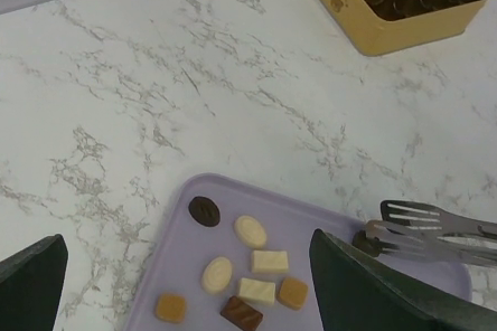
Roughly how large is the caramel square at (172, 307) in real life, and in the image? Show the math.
True span ~ 2.8 cm
Endpoints: (157, 304), (186, 311)
Span in the image = sqrt((186 - 157)**2 + (311 - 304)**2) = 30 px
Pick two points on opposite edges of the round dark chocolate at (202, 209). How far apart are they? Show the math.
True span ~ 3.6 cm
Endpoints: (193, 199), (217, 224)
Span in the image = sqrt((217 - 193)**2 + (224 - 199)**2) = 35 px
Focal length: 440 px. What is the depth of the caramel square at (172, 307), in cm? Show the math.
Distance from the camera = focal length * true span / span in the image = 440 * 2.8 / 30 = 41.1 cm
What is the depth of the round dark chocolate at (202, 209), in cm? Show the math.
Distance from the camera = focal length * true span / span in the image = 440 * 3.6 / 35 = 45.3 cm
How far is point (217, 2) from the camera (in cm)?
62.3
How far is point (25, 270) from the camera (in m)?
0.112
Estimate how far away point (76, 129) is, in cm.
50.5
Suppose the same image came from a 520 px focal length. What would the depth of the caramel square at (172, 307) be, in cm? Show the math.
Distance from the camera = focal length * true span / span in the image = 520 * 2.8 / 30 = 48.5 cm
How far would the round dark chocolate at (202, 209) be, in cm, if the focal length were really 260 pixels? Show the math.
Distance from the camera = focal length * true span / span in the image = 260 * 3.6 / 35 = 26.7 cm
